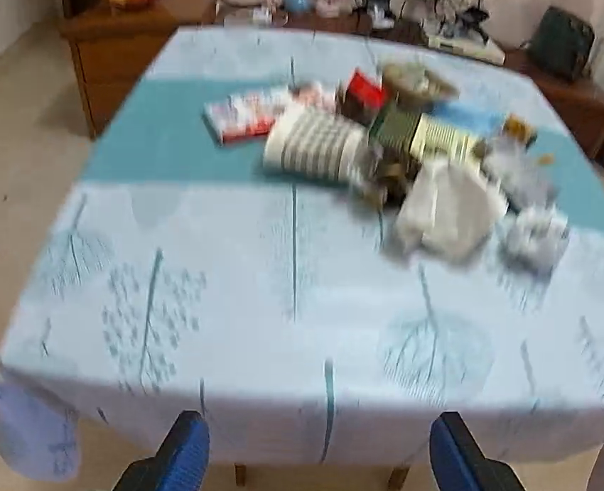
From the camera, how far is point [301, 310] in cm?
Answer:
33
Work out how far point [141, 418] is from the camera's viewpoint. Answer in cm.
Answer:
31
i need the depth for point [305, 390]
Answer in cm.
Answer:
29
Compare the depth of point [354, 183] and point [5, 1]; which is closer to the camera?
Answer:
point [354, 183]
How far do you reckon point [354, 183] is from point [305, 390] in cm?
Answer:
20
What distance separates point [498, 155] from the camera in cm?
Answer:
43
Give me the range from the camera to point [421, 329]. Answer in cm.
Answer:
33
